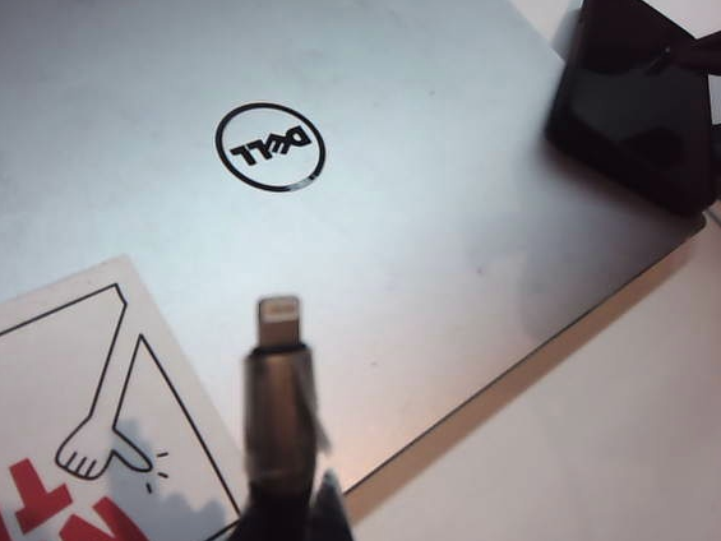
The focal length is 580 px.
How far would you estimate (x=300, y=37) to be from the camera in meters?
0.243

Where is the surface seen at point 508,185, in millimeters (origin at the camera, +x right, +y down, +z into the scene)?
(61, -35, 238)

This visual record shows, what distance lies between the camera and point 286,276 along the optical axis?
190 mm

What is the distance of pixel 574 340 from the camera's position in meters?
0.235

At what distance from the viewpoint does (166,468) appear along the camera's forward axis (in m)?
0.154

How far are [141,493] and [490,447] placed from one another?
0.379 feet

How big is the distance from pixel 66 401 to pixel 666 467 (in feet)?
0.681

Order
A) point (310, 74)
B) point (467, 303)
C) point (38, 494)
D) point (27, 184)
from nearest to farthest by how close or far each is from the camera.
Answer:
1. point (38, 494)
2. point (27, 184)
3. point (467, 303)
4. point (310, 74)

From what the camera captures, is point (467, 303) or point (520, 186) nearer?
point (467, 303)

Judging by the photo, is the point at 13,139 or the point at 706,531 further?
the point at 706,531

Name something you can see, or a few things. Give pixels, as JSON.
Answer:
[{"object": "charging cable", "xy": [277, 402]}]

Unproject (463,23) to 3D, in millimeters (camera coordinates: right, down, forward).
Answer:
(50, -119, 279)

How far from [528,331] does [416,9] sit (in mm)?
162

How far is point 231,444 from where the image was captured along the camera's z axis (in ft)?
0.530

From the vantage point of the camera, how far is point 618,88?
10.82 inches

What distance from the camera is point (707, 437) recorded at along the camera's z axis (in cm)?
23.2

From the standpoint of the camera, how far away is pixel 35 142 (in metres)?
0.187

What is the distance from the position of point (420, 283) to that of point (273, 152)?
2.83 inches
